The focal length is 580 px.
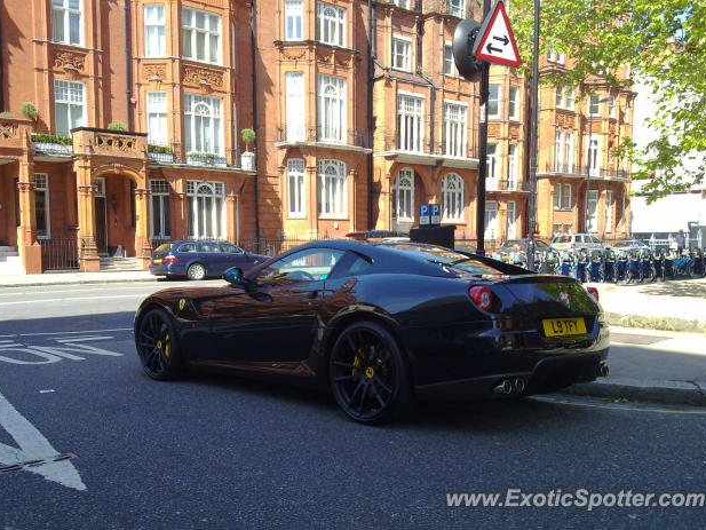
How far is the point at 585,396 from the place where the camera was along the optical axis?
17.5 ft

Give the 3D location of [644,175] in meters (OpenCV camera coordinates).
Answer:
(6.34, -1.94, 12.65)

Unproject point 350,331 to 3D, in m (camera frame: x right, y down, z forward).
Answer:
(-0.02, 0.50, 4.41)

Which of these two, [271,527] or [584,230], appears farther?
[584,230]

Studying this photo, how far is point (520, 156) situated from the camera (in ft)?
127

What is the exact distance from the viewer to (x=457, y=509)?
3.01 metres

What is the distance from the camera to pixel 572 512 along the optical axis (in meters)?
2.99

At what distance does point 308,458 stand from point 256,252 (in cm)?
2542

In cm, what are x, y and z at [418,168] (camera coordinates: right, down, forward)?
(380, -560, 3396)

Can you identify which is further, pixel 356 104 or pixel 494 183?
pixel 494 183

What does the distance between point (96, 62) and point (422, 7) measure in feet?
61.7

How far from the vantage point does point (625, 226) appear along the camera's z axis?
4693cm

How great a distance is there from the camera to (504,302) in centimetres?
399

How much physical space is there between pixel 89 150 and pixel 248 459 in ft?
72.8

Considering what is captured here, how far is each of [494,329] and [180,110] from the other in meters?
24.7

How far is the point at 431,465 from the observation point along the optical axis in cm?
360

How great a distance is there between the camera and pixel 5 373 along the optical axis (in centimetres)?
605

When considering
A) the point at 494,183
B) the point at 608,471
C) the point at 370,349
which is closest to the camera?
the point at 608,471

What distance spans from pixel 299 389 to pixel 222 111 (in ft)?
79.0

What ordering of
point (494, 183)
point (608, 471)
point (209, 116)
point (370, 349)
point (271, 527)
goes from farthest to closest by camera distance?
1. point (494, 183)
2. point (209, 116)
3. point (370, 349)
4. point (608, 471)
5. point (271, 527)

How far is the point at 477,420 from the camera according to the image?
4.55m

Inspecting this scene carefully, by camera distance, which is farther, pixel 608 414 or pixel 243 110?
pixel 243 110

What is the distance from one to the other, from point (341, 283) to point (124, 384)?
8.48 feet
